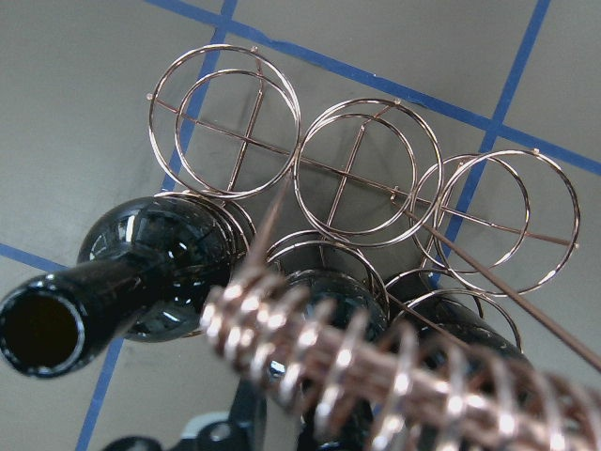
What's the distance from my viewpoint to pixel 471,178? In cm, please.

36.0 cm

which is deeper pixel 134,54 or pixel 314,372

pixel 134,54

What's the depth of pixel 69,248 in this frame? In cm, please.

36.7 cm

